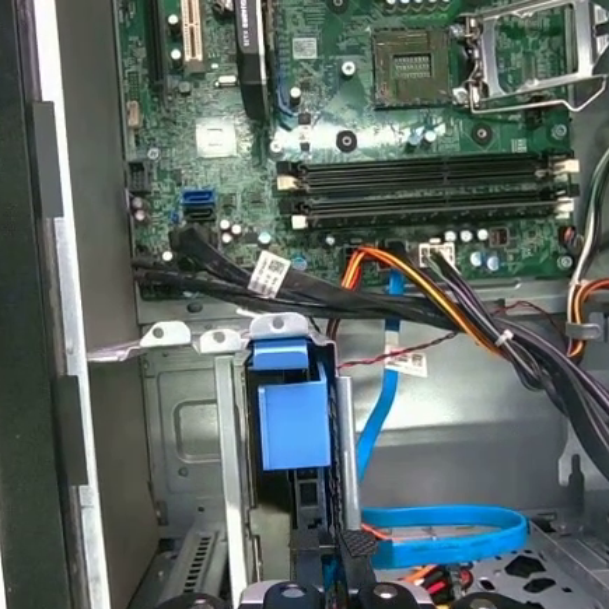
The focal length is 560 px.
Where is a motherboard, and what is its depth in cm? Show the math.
Pixel: (304, 129)
Edge pixels: (125, 140), (570, 140)
Apparent span = 570 - 125 = 445 px
Real span ≈ 24.5 cm
Depth = focal length × real span / apparent span = 560 × 24.5 / 445 = 30.8 cm
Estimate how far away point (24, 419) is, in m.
0.151
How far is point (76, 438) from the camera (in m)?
0.157
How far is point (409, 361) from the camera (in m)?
0.268
